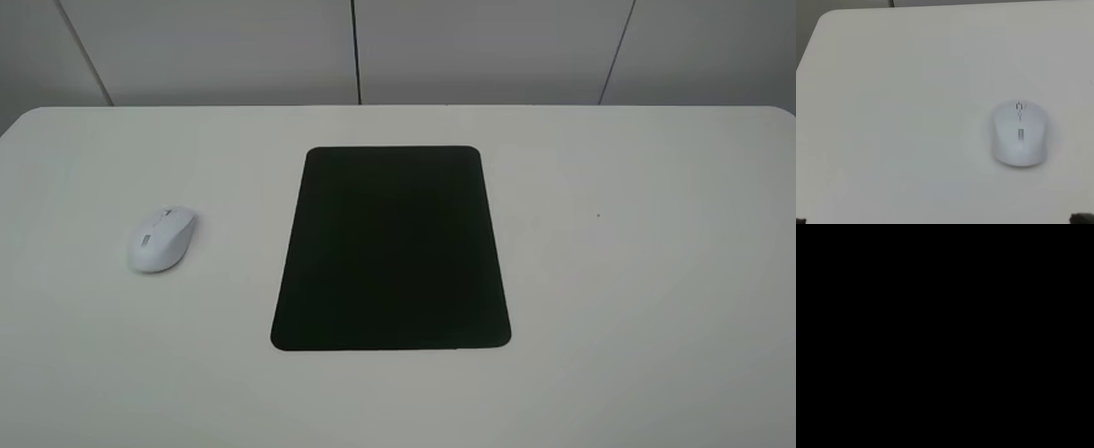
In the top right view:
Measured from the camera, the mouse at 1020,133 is 44.9 cm away.
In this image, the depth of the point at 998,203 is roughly 40.5 cm.
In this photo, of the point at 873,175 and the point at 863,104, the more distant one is the point at 863,104.
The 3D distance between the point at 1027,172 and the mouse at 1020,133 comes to 4.4 cm.
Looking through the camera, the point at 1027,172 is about 43.1 cm away.
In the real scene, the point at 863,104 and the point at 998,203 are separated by 21.0 cm, point to point.
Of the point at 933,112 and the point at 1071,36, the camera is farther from the point at 1071,36.
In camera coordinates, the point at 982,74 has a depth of 53.4 cm.
